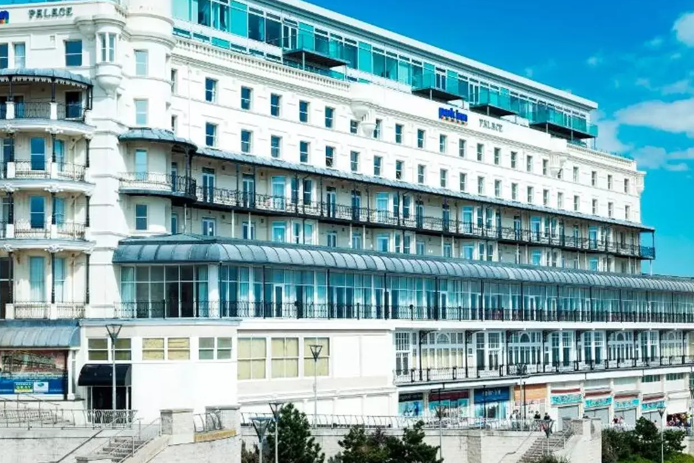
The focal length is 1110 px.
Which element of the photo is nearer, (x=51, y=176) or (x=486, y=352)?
(x=51, y=176)

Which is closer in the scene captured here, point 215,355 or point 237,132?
point 215,355

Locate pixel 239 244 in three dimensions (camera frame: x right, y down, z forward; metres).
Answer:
(-4.80, 0.58, 51.05)

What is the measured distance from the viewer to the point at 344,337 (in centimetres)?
5559

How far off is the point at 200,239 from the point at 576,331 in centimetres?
3190

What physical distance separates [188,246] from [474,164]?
95.8ft

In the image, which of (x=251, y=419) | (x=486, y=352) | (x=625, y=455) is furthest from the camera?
(x=486, y=352)

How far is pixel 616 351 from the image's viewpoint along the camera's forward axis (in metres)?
76.3

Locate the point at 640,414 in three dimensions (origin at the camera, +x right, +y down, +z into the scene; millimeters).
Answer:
(20505, 12847, 76518)

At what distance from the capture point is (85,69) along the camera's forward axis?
5125 cm

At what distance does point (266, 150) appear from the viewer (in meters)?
59.5

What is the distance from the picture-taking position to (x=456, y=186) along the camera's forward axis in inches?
2864

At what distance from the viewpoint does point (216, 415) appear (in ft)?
136

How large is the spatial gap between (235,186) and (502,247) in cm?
2478

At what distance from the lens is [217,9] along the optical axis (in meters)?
62.2

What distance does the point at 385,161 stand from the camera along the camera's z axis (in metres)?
66.9

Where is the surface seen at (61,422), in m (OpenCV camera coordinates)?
(-10.08, 6.78, 41.07)

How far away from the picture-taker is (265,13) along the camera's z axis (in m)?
65.1

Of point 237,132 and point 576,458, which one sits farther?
point 237,132

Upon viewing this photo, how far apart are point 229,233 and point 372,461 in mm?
18390

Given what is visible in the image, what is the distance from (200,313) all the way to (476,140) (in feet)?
101

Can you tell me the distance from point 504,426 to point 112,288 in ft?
59.8

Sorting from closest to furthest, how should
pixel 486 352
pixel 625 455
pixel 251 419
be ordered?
pixel 251 419
pixel 625 455
pixel 486 352
